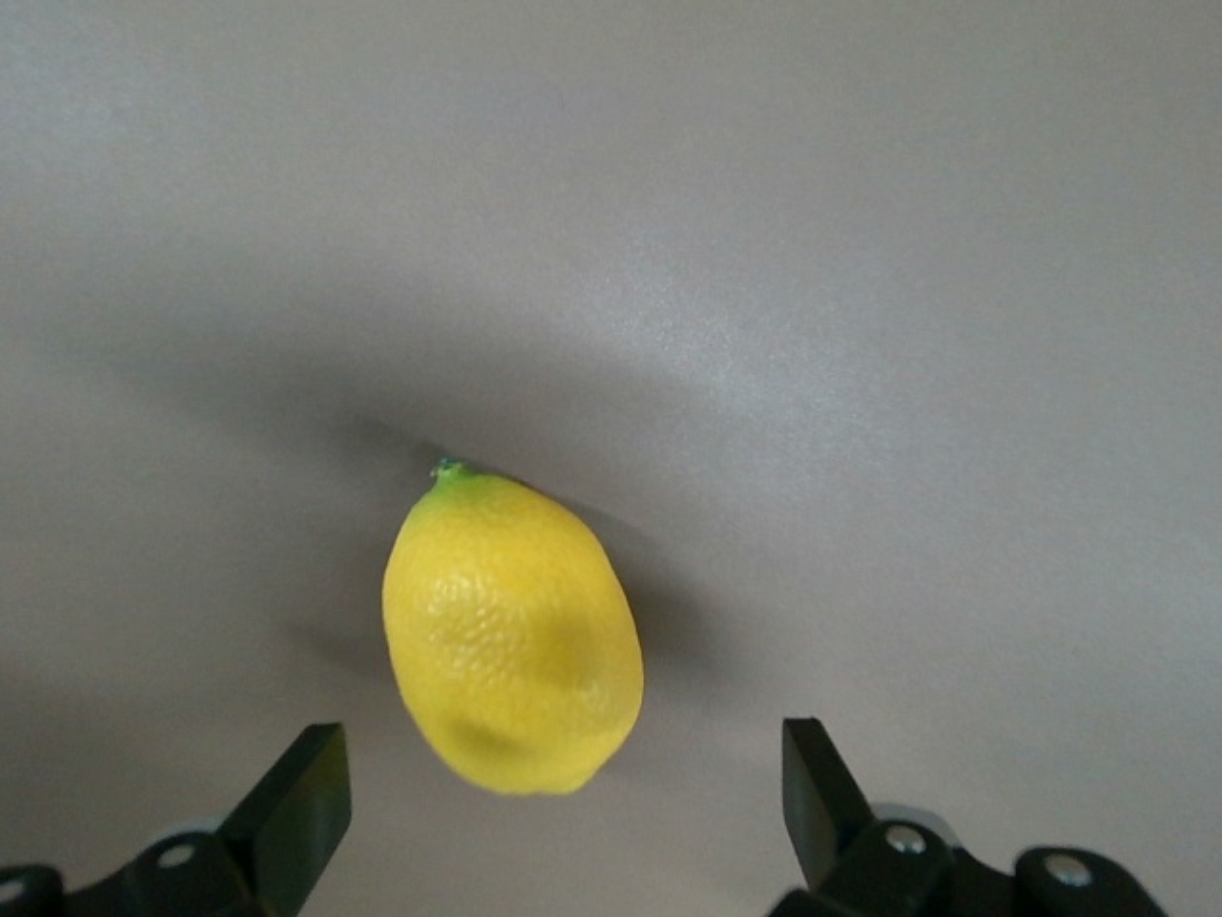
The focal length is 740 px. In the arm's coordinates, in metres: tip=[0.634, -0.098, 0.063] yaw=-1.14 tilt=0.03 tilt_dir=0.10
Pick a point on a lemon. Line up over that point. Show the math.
Lemon: pixel (510, 631)
Spot straight below the gripper: (569, 703)
Error right in the picture ≈ -0.014 m
Error up in the picture ≈ 0.017 m
Picture right, in the arm's axes = (cos(yaw), sin(yaw)) = (cos(-1.14), sin(-1.14)) = (0.418, -0.909)
Picture up, in the arm's axes = (-sin(yaw), cos(yaw)) = (0.909, 0.418)
Move = error right × picture right + error up × picture up = -0.014 × (0.418, -0.909) + 0.017 × (0.909, 0.418) = (0.010, 0.020) m
Goal = tip + move = (0.634, -0.098) + (0.010, 0.020) = (0.644, -0.078) m
Distance to move = √(0.010² + 0.020²) = 0.022 m
Lined up already (within 0.02 m)? 0.022 ≥ 0.02, so no
